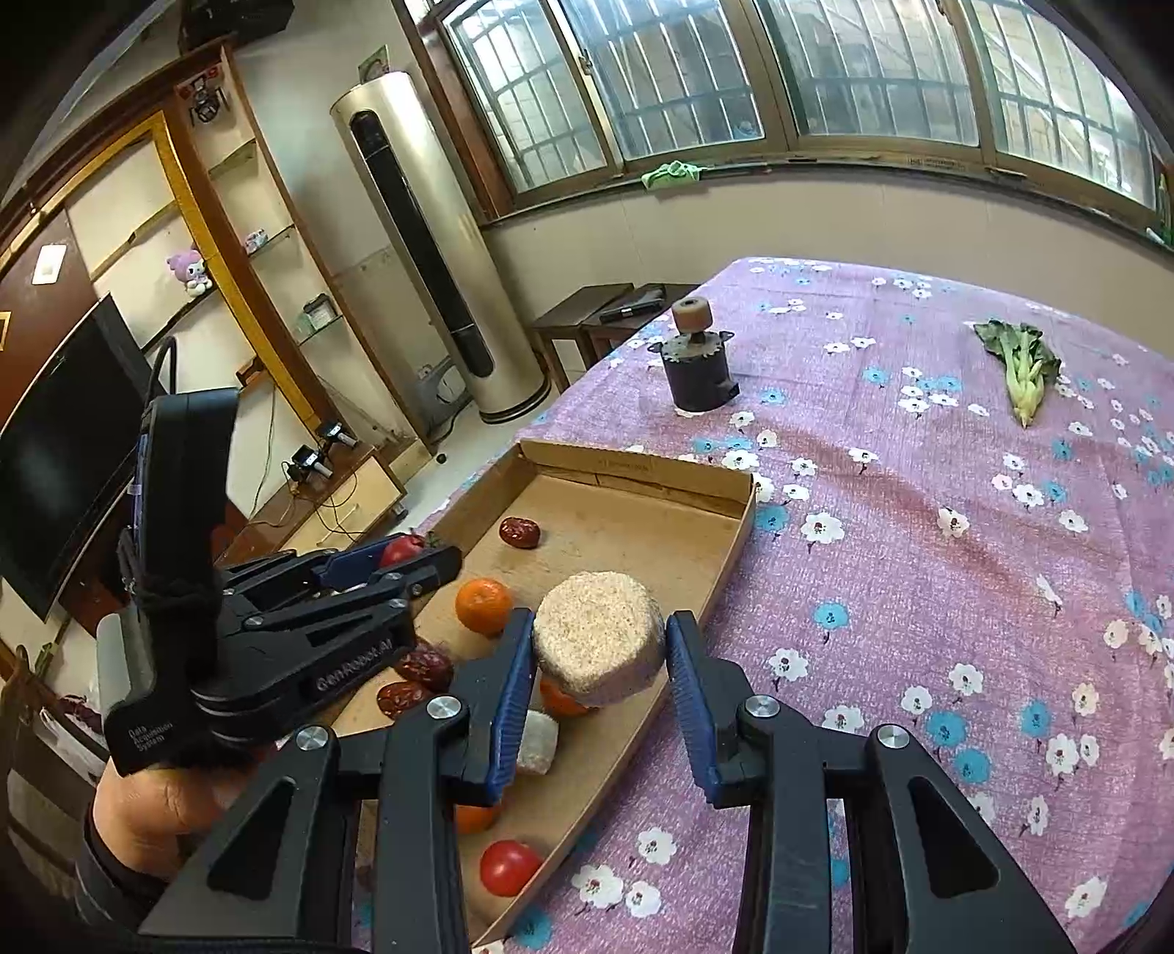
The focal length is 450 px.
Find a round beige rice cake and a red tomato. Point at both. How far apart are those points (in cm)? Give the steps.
Round beige rice cake: at (596, 627), depth ≈ 10.6 cm
Red tomato: at (507, 862), depth ≈ 15.6 cm
Gap in the image plane ≈ 14.0 cm
Depth gap = 15.6 - 10.6 = 5.0 cm
Straight-line distance = sqrt(gap in the image plane^2 + depth gap^2) = sqrt(14.0^2 + 5.0^2) = 14.9 cm
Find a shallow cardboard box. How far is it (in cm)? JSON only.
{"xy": [662, 521], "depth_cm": 31.0}
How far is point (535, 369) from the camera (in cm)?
207.8
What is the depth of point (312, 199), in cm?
133.4
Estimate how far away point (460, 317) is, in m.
1.743
